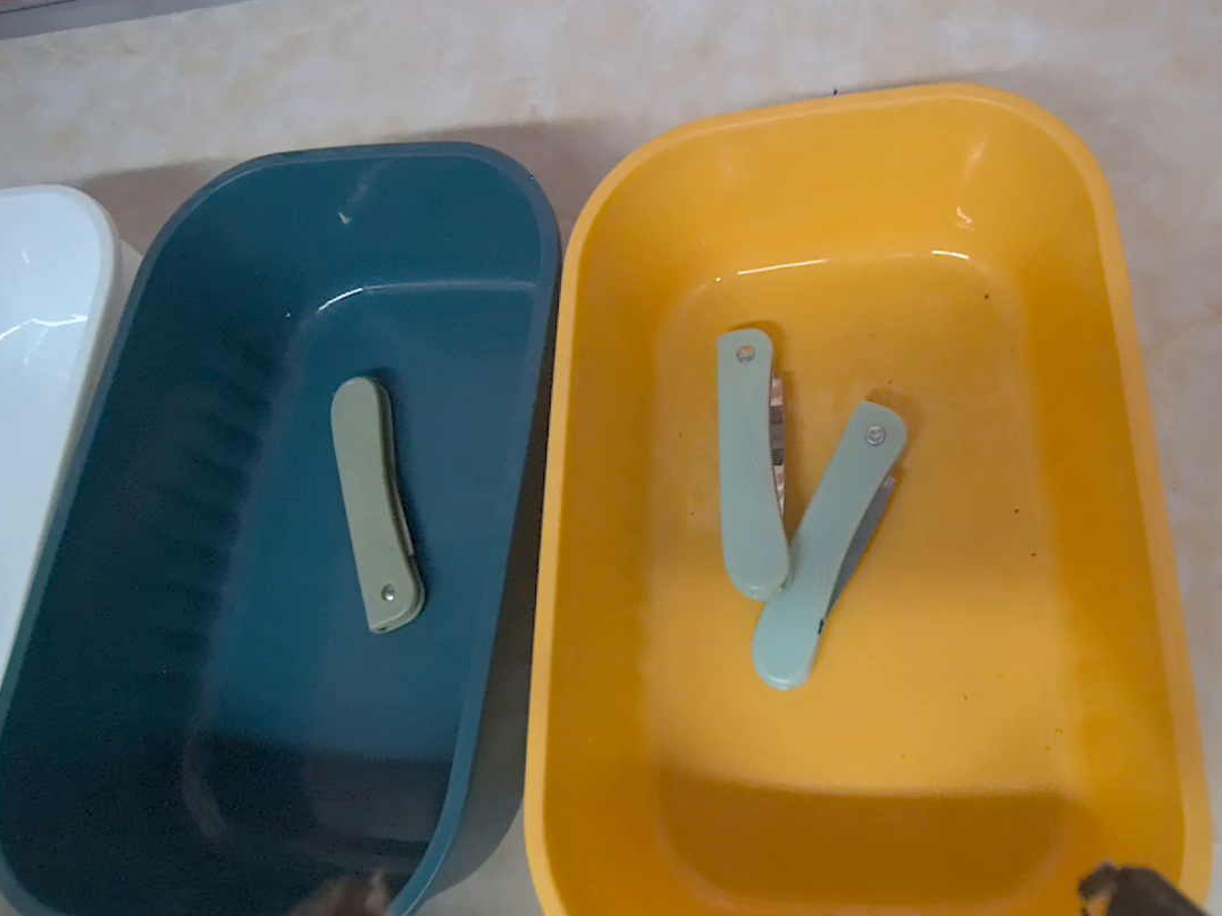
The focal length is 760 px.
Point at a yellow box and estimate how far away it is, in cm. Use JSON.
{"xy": [808, 864], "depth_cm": 24.1}
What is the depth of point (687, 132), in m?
0.248
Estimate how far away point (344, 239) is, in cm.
30.6
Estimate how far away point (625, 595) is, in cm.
26.0
